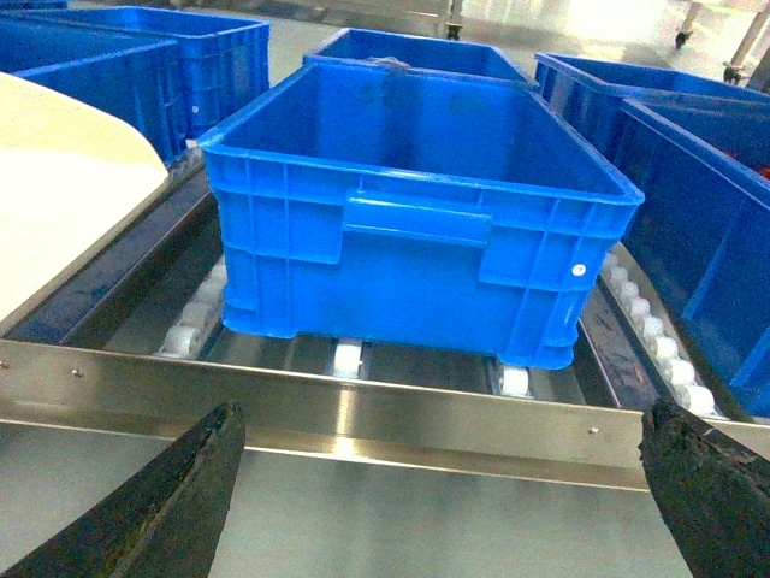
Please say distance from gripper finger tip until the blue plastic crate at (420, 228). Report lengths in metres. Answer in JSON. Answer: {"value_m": 0.245}
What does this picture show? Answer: Several open blue bins sit on a metal rack with white rollers, with a pale curved panel at the left and the gripper's dark fingers at the bottom.
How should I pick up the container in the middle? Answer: Grip it firmly by opposite sides or under the rim and lift it straight up, keeping it level.
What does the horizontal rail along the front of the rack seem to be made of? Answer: Shiny metal, possibly steel
